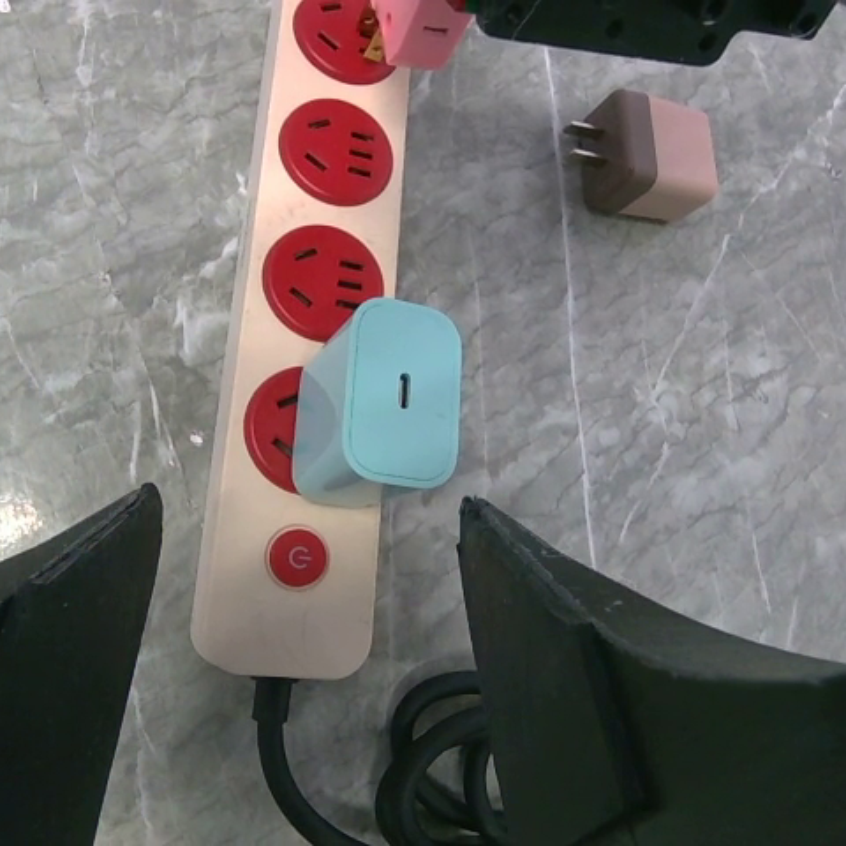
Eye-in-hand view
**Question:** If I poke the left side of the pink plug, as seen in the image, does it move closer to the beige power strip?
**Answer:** no

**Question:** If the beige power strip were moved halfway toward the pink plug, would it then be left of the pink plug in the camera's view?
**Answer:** yes

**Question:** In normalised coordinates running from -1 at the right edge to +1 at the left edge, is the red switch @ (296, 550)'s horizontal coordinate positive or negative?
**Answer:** positive

